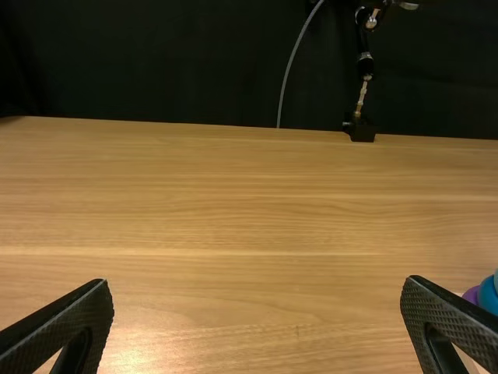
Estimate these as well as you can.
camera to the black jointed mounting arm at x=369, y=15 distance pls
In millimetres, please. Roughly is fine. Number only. 473
